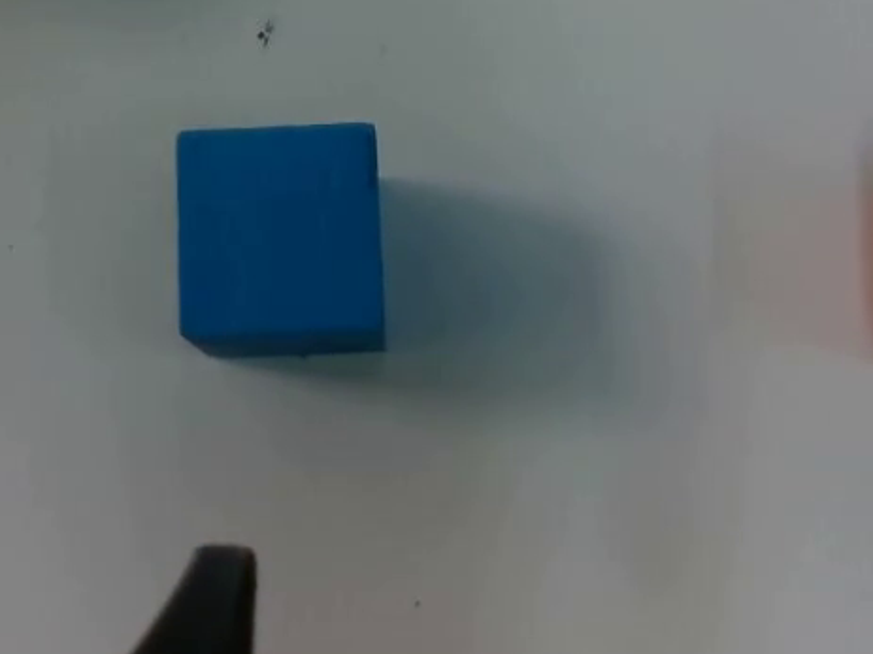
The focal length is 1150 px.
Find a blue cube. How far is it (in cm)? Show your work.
Pixel: (278, 200)
Endpoints: (179, 245), (379, 238)
Span in pixels = sqrt((379 - 179)^2 + (245 - 238)^2) = 200 px
Real span ≈ 4.9 cm
Distance = focal length * real span / span in pixels = 1150 * 4.9 / 200 = 28.2 cm
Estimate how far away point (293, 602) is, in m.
0.313
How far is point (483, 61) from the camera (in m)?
0.334
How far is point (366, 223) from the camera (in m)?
0.277
